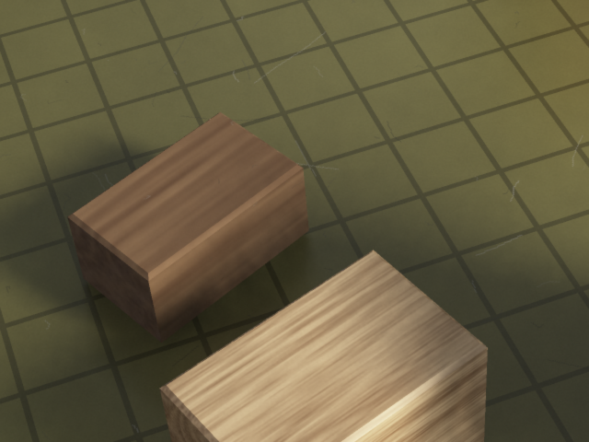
The distance from the camera to the block at <190, 225> is 16.4 inches.
Comparing the spot at <132, 181> with the spot at <479, 366>, the object at greater depth is the spot at <132, 181>.
Between the spot at <324, 264> and the block at <190, 225>, the distance is 1.9 inches.
The vector from the spot at <159, 416> to the spot at <186, 186> has a length of 2.6 inches.
The depth of the spot at <186, 186> is 16.8 inches.
Comparing the spot at <325, 284> and the spot at <324, 264>, the smaller distance from the camera belongs to the spot at <325, 284>.
Measured from the camera, the spot at <194, 216> is 16.5 inches away.
